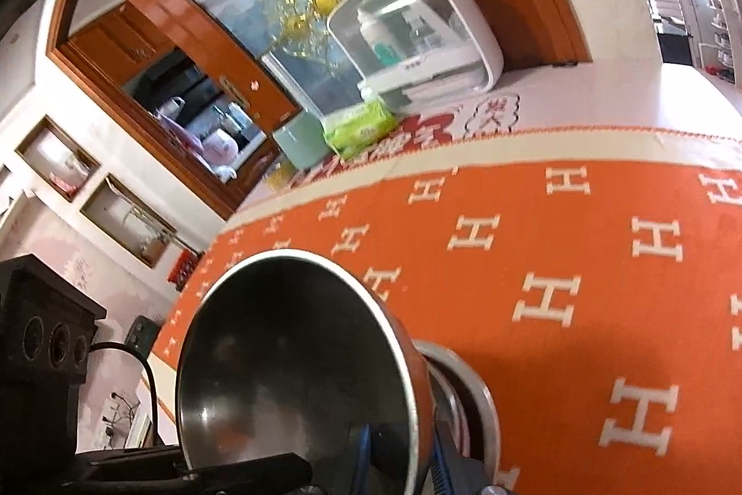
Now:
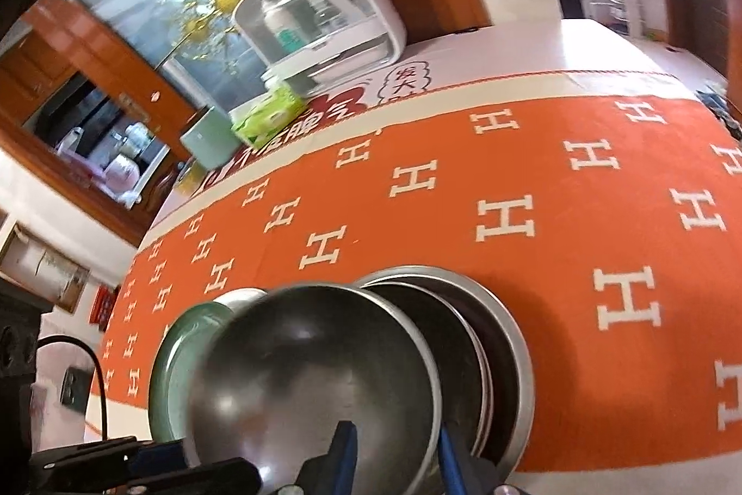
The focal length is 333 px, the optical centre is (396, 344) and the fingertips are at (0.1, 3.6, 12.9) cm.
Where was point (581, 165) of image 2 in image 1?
[642, 250]
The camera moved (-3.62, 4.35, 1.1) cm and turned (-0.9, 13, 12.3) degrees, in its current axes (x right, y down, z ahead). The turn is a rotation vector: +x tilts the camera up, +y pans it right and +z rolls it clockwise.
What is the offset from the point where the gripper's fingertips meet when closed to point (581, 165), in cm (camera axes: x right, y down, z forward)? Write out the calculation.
Match in image 1: (642, 250)
Lens distortion: large, but it has little effect on this depth
With the camera's turn undone = (642, 250) rotated by (0.9, -13, -12.3) degrees = (520, 219)
Parallax in x = 520 - 581 = -61 px
Pixels from centre = 520 - 396 = 124 px
Depth = (focal length * move right - pixels from centre * move ahead) / parallax = (333 * (-3.62) - 124 * 1.1) / (-61) = (-1205.46 - 136.4) / (-61) = -1341.86 / (-61) = 22.0 cm
Right of the camera ~ 15.6 cm
Down from the camera ~ -15.1 cm
From the fingertips = (right, down, depth) - fingertips = (15.6, -15.1, 22.0) - (0.1, 3.6, 12.9) = (15.5, -18.7, 9.1) cm
If I closed now, would that point be between the fingertips? no
